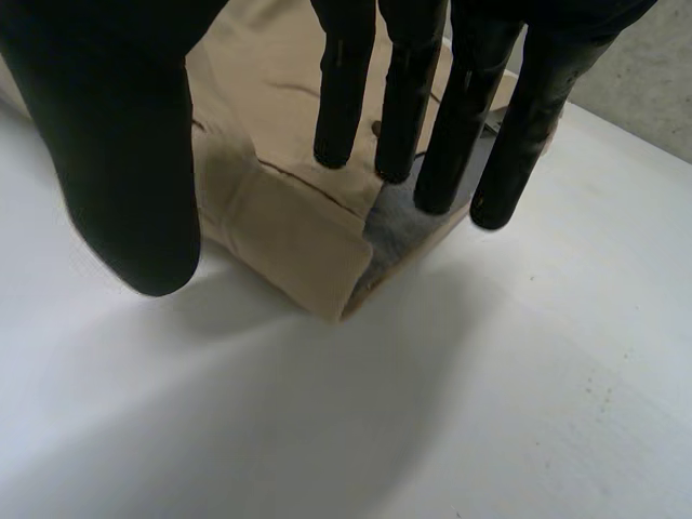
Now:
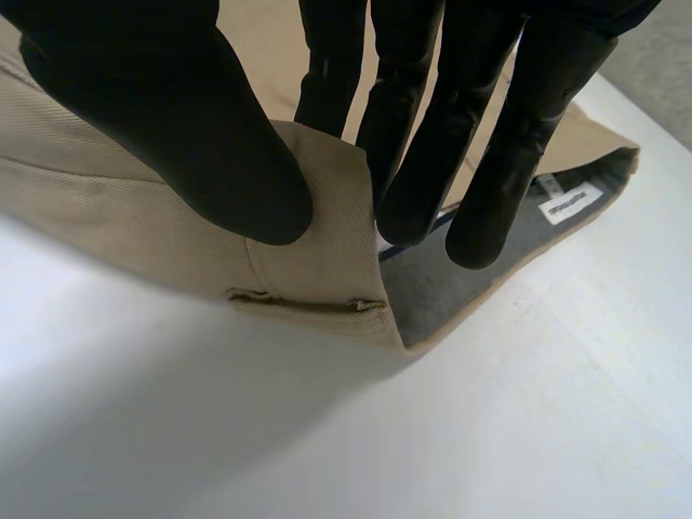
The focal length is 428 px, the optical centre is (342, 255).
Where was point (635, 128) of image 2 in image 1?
[635, 152]
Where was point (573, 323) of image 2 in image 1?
[678, 407]
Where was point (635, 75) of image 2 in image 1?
[617, 102]
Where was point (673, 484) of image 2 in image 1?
out of view
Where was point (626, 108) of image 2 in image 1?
[618, 135]
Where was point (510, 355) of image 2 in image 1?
[615, 486]
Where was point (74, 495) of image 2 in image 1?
out of view
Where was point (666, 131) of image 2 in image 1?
[666, 151]
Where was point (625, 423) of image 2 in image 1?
out of view
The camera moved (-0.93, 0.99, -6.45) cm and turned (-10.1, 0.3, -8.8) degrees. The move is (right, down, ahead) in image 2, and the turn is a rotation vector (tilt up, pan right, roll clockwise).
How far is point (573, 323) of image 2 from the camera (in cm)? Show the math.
Same point in image 1: (678, 407)
Lens distortion: small
With the camera's turn undone = (678, 407) rotated by (10.1, -0.3, 8.8) degrees = (636, 372)
Parallax in x = 636 - 573 = 63 px
Pixels from centre = 636 - 342 = 294 px
Depth = (focal length * move right - pixels from centre * move ahead) / parallax = (428 * (-0.93) - 294 * (-6.45)) / 63 = (-398.04 - (-1896.3)) / 63 = 1498.26 / 63 = 23.8 cm
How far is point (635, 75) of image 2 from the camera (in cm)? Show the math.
Same point in image 1: (617, 102)
Lens distortion: small
With the camera's turn undone = (617, 102) rotated by (10.1, -0.3, 8.8) degrees = (662, 60)
Parallax in x = 662 - 635 = 27 px
Pixels from centre = 662 - 342 = 320 px
Depth = (focal length * move right - pixels from centre * move ahead) / parallax = (428 * (-0.93) - 320 * (-6.45)) / 27 = (-398.04 - (-2064)) / 27 = 1665.96 / 27 = 61.7 cm
